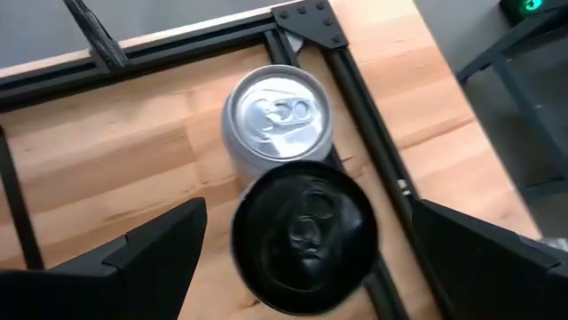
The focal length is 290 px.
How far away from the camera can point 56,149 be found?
246 mm

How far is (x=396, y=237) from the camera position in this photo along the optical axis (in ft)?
0.85

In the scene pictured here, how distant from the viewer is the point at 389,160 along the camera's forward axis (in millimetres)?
265

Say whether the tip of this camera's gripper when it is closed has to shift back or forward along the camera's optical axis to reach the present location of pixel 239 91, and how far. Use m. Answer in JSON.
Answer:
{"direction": "forward", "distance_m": 0.042}

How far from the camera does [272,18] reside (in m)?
0.28

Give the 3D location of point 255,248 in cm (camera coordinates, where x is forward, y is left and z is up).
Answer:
(10.0, 1.2, -3.1)

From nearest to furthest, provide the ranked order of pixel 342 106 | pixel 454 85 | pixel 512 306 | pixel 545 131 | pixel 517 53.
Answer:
pixel 512 306
pixel 342 106
pixel 454 85
pixel 545 131
pixel 517 53

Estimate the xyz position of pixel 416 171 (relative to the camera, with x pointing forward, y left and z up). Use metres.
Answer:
(0.280, -0.124, -0.011)

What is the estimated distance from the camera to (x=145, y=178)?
0.25m

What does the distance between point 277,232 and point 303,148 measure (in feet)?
0.18

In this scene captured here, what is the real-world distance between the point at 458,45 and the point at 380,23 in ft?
3.63

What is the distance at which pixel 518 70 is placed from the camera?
108.1cm

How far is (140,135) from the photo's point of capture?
258 mm

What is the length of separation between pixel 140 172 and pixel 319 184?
201 millimetres

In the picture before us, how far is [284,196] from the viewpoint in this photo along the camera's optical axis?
0.10 meters

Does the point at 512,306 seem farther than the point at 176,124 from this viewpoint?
No

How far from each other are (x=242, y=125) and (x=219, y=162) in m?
0.12

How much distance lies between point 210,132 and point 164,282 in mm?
202

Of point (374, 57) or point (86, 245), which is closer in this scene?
point (86, 245)

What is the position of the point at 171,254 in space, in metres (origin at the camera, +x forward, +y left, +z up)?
(0.080, 0.033, -0.026)

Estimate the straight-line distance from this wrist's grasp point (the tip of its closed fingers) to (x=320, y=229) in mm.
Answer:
9

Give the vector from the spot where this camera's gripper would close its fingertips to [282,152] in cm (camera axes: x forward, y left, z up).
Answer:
(3.4, 1.4, 2.2)

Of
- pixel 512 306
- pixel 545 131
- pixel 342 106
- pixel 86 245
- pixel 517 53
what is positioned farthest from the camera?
pixel 517 53

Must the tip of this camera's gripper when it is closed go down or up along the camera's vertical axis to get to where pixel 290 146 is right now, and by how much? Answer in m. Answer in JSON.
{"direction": "up", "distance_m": 0.025}

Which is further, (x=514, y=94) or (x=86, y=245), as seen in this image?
(x=514, y=94)

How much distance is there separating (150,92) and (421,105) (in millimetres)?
270

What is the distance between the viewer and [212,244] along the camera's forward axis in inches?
9.56
